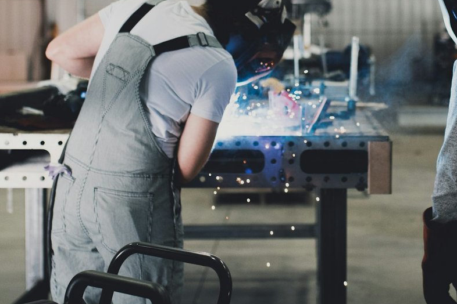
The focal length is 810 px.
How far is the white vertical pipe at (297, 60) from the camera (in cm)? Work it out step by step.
Edge pixels: (297, 34), (299, 85)
Real span ≈ 28.8 cm
Span in pixels = √((299 - 297)² + (85 - 34)²) = 51 px
Distance from the camera = focal length · real span / span in pixels = 810 · 28.8 / 51 = 457.4 cm
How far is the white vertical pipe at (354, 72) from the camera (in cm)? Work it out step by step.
Edge pixels: (355, 35), (352, 99)
Real span ≈ 34.6 cm
Span in pixels = √((355 - 352)² + (99 - 35)²) = 64 px
Distance from the camera = focal length · real span / span in pixels = 810 · 34.6 / 64 = 437.9 cm
